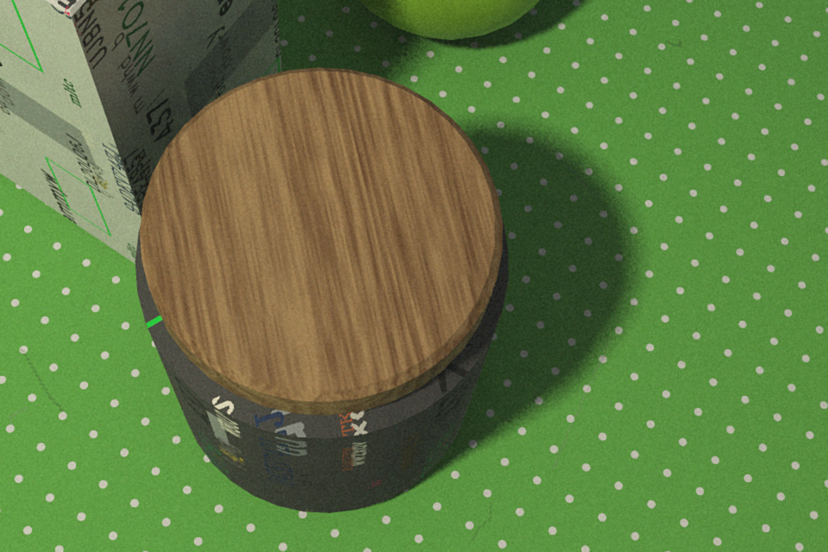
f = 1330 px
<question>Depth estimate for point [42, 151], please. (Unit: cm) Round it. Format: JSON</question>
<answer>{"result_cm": 37}</answer>
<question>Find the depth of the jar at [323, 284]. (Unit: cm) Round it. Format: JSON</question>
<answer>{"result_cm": 29}</answer>
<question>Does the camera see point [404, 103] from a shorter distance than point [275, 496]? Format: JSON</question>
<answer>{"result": true}</answer>
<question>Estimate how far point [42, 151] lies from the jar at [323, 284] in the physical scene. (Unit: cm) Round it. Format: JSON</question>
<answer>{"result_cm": 12}</answer>
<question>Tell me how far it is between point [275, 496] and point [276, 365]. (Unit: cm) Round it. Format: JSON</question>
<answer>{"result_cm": 10}</answer>
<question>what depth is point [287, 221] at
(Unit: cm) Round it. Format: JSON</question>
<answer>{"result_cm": 30}</answer>
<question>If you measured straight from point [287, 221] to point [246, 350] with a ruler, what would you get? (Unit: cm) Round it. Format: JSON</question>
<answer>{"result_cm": 3}</answer>
